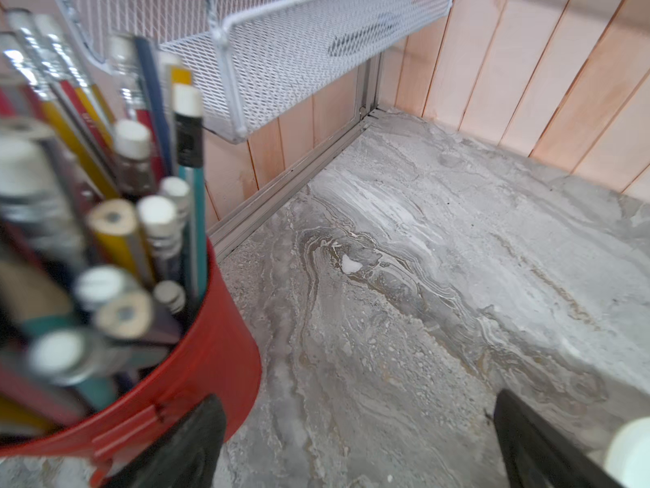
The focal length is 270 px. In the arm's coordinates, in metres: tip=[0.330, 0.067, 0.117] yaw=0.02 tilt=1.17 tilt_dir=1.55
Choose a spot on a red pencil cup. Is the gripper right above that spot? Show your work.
Red pencil cup: pixel (204, 359)
Where the gripper would land: (344, 445)
Gap right in the picture: about -0.061 m
Gap up in the picture: about 0.016 m
Picture right, in the arm's axes = (cos(yaw), sin(yaw)) = (cos(0.02), sin(0.02)) = (1.000, 0.020)
Picture up, in the arm's axes = (-sin(yaw), cos(yaw)) = (-0.020, 1.000)
Move = gap right * picture right + gap up * picture up = -0.061 * (1.000, 0.020) + 0.016 * (-0.020, 1.000) = (-0.061, 0.015) m
Goal = tip + move = (0.330, 0.067) + (-0.061, 0.015) = (0.269, 0.082) m
Length of the move = sqrt((-0.061)^2 + 0.015^2) = 0.063 m
Lined up (within 0.02 m)? 0.063 >= 0.02, so no
